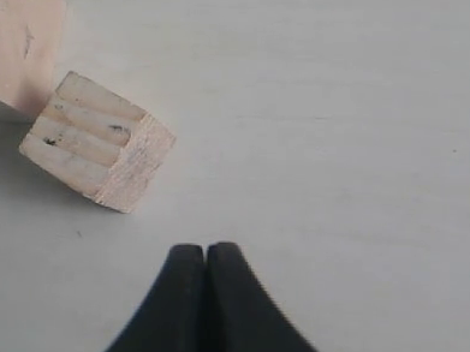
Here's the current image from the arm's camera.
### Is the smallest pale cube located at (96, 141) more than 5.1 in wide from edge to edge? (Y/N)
N

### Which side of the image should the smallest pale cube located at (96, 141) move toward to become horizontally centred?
Right

